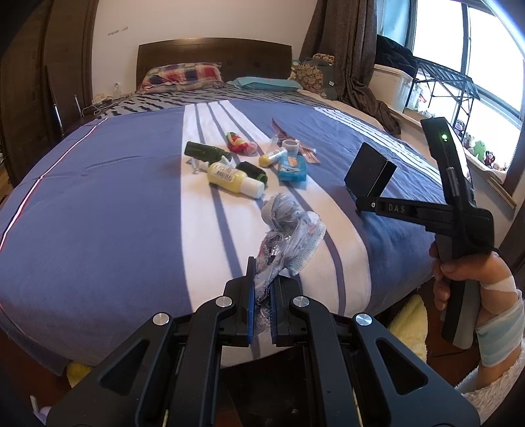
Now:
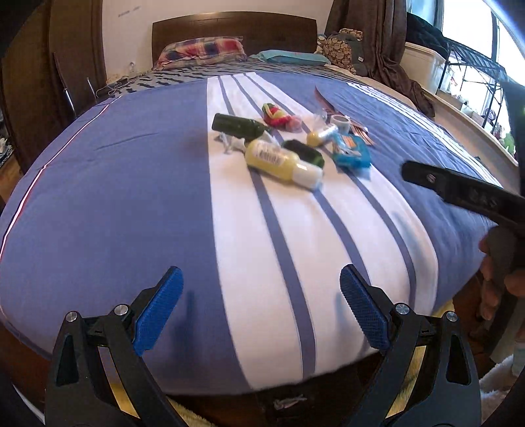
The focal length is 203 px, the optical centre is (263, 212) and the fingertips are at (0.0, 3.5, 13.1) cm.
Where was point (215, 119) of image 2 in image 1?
[186, 146]
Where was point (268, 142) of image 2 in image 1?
[224, 164]
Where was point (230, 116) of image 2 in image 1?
[198, 144]
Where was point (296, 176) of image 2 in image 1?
[243, 189]
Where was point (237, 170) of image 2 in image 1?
[201, 186]
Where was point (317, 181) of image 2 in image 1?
[258, 192]
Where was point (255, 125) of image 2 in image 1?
[216, 151]
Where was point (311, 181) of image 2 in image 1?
[254, 192]
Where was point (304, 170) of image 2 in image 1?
[249, 184]
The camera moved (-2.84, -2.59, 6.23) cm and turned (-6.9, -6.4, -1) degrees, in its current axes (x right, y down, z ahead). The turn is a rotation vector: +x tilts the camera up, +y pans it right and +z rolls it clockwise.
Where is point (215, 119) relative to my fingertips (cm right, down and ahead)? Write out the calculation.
In image 1: (186, 146)
Lens distortion: small
Without the rotation = (186, 146) rotated by (6.9, 6.4, 1) degrees = (209, 119)
Disparity in x = 209 - 215 = -6 px, too small to triangulate
Depth ≈ 25.0 cm
Right of the camera ≈ -6.6 cm
Down from the camera ≈ -12.7 cm
Offset = (right, down, depth) - fingertips = (-6.6, -12.7, 25.0) - (0.0, 3.5, 13.1) = (-6.6, -16.2, 11.9) cm
Between the fingers? no
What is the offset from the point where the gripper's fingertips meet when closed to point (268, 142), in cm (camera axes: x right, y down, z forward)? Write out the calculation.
In image 1: (224, 164)
Lens distortion: too large to triangulate
Depth ≈ 20.9 cm
Right of the camera ≈ 0.6 cm
Down from the camera ≈ -7.5 cm
Offset = (right, down, depth) - fingertips = (0.6, -7.5, 20.9) - (0.0, 3.5, 13.1) = (0.6, -11.0, 7.8) cm
Between the fingers? no
